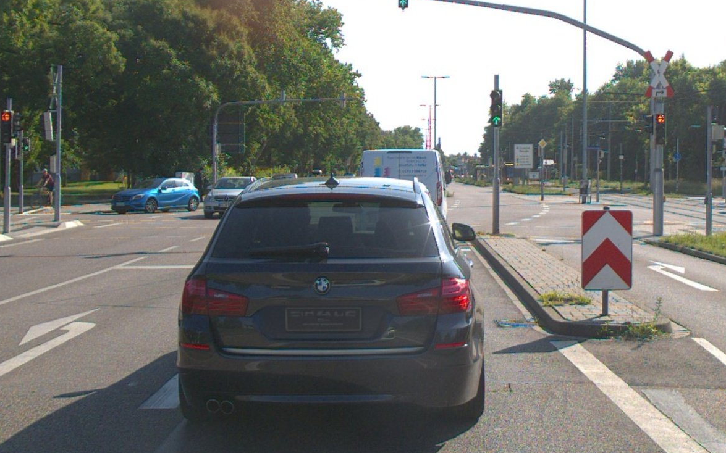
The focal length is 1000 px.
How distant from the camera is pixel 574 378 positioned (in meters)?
7.51

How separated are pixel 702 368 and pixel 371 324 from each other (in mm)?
3767

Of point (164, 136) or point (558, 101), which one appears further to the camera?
point (164, 136)

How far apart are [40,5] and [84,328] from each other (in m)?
42.7

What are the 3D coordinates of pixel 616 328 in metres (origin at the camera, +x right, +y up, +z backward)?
(2.42, -0.93, -9.47)

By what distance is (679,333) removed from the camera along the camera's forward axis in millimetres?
9321

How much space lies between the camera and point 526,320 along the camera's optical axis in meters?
10.4

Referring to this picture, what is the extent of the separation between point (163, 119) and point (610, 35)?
3607 cm

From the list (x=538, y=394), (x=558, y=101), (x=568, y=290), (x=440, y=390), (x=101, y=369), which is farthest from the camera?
(x=568, y=290)

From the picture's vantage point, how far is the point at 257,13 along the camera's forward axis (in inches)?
2501

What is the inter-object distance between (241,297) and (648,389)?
3451 mm

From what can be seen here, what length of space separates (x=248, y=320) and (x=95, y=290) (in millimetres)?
9020

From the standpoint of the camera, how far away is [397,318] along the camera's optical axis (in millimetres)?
5341

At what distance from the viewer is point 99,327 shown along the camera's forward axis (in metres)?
10.3

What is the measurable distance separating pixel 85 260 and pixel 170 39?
133 ft

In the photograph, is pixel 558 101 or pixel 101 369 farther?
pixel 558 101

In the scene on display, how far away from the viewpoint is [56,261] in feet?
61.9

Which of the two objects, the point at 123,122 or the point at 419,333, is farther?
the point at 123,122

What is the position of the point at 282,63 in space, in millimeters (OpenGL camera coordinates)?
(-5389, 10345, -66383)

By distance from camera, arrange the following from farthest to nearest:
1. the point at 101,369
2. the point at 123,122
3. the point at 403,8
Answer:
the point at 123,122 > the point at 403,8 > the point at 101,369

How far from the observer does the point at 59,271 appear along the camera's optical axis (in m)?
16.8

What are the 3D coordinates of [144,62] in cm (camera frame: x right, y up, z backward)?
(-1215, 877, -5602)

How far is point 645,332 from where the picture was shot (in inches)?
365
